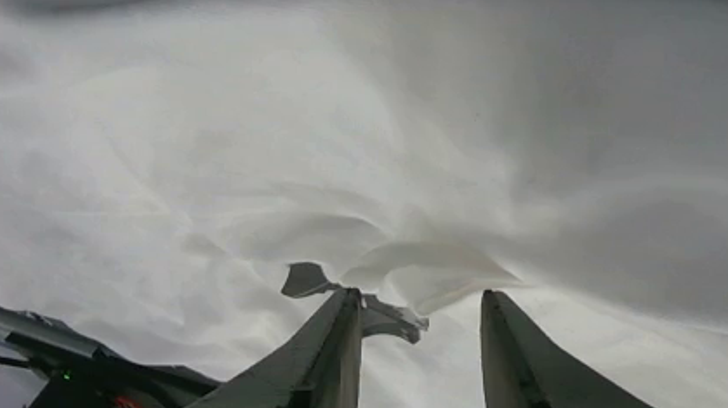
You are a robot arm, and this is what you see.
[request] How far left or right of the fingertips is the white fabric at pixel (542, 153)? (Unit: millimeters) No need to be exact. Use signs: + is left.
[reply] -25
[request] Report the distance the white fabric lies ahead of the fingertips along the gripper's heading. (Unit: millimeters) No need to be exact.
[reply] 14
